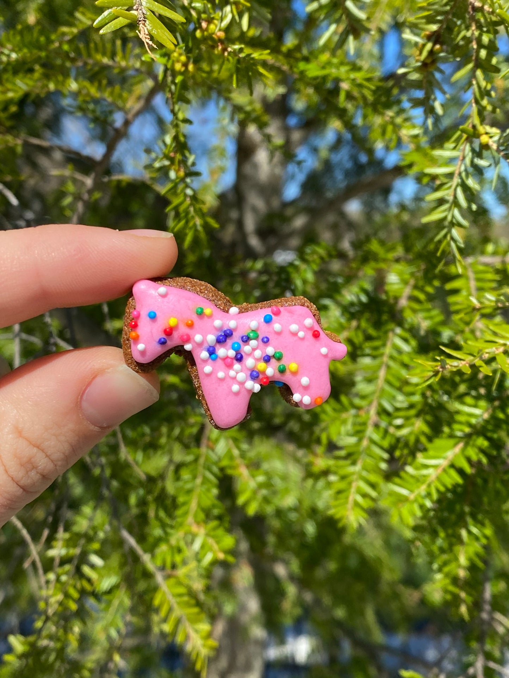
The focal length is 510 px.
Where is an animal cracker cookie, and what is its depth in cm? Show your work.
Location: (230, 345)
Opposite edges: (126, 316), (328, 371)
Size in pixels = √((328 - 126)² + (371 - 316)²) = 209 px
Actual size ≈ 3.9 cm
Distance from the camera = focal length · actual size / size in pixels = 510 · 3.9 / 209 = 9.5 cm
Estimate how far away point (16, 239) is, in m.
0.096
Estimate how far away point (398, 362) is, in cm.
10.6
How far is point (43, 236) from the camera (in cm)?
9.7
